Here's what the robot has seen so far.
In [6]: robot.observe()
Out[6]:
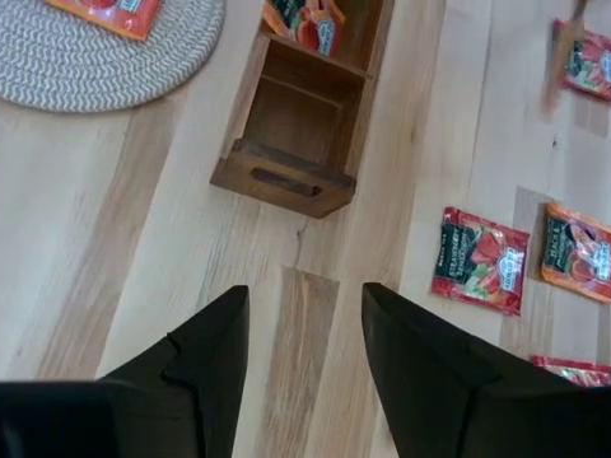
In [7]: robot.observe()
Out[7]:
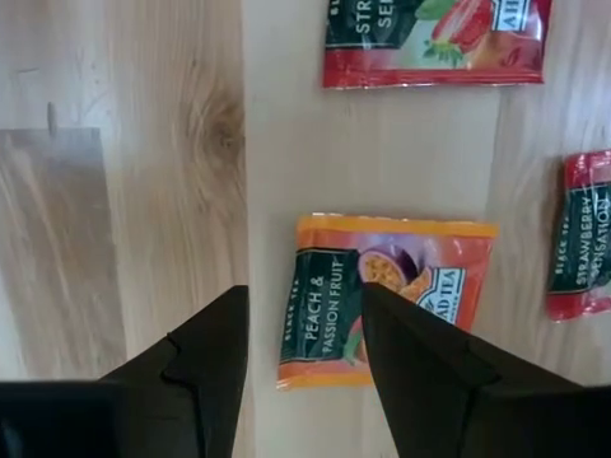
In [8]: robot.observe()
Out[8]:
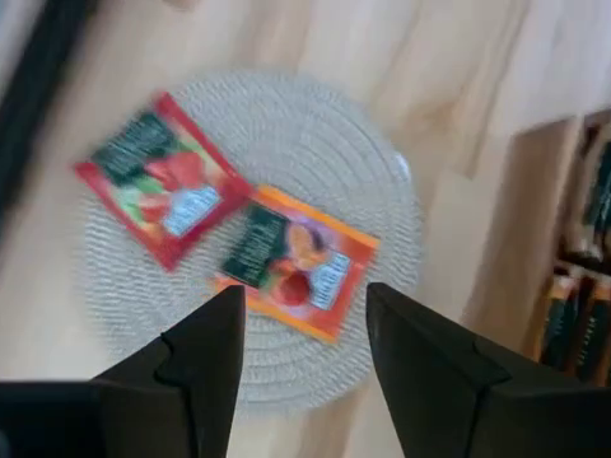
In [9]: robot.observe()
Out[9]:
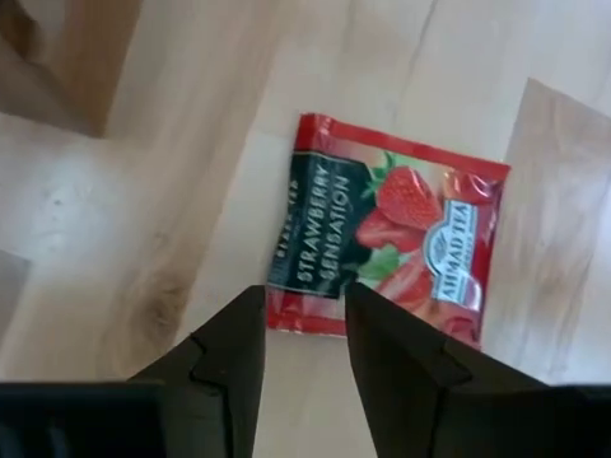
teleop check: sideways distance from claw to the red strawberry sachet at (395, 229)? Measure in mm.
29 right
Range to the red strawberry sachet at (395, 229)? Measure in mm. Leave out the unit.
130
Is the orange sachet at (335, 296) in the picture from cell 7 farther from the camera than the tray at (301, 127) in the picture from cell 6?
no
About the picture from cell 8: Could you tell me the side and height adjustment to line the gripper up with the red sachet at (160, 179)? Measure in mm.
69 left, then 7 up
